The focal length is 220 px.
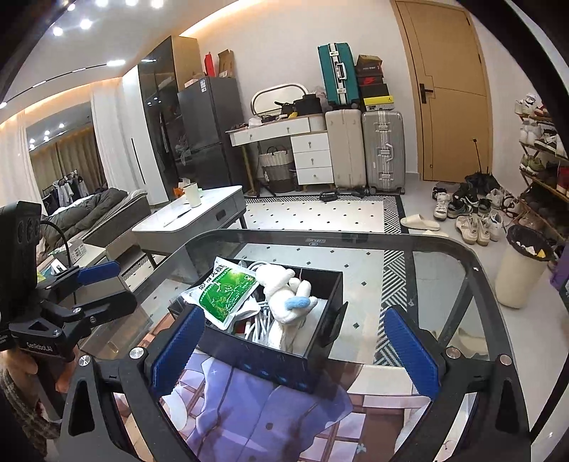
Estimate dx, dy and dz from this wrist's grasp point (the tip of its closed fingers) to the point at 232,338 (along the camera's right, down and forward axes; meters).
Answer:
(-0.057, 0.046, 0.048)

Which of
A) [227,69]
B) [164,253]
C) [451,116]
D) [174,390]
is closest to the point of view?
[174,390]

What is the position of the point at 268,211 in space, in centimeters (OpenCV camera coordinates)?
(-22.1, -29.0, 181.1)

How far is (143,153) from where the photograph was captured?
2.441m

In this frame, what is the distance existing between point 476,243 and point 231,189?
1527 millimetres

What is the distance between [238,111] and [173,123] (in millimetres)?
887

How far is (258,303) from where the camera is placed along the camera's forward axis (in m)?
0.234

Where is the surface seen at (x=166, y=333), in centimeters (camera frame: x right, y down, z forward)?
(-5.4, 3.7, 7.4)

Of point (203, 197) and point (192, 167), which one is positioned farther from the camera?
point (192, 167)

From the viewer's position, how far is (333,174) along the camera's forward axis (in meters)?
1.859

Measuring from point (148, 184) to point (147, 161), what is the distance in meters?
0.396

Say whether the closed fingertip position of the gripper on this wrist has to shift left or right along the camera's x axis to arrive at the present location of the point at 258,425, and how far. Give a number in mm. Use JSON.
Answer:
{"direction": "left", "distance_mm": 38}

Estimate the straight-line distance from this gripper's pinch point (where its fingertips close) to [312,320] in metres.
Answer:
0.110

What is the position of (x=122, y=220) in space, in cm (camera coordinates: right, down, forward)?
(-143.9, -21.7, 138.6)

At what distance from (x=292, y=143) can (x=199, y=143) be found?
1097mm

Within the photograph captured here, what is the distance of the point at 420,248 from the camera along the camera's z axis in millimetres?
399

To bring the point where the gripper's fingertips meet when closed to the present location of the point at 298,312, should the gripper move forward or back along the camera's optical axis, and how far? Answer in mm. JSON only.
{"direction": "forward", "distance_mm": 53}

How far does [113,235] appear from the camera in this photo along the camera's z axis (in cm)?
131.5

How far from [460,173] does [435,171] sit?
305 mm

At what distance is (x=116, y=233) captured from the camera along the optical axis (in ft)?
4.399

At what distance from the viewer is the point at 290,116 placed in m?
1.697

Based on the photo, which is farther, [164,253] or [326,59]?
[326,59]

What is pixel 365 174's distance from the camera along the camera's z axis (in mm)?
1754

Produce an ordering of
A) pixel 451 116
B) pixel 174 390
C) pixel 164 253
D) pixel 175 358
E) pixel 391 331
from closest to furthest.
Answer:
1. pixel 175 358
2. pixel 391 331
3. pixel 174 390
4. pixel 164 253
5. pixel 451 116

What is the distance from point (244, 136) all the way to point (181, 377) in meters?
2.130

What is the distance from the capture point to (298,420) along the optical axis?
16.1 cm

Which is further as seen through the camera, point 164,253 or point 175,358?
point 164,253
